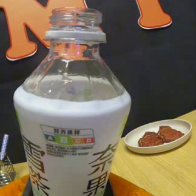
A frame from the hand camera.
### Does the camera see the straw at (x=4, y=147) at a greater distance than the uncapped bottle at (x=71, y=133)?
yes

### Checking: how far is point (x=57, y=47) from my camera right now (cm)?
approximately 8.7 centimeters

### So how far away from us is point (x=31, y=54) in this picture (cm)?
approximately 58.3 centimeters

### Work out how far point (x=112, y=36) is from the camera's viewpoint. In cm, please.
approximately 63.3 centimeters

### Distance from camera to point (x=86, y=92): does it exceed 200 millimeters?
no

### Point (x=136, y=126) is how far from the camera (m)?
approximately 0.654 meters

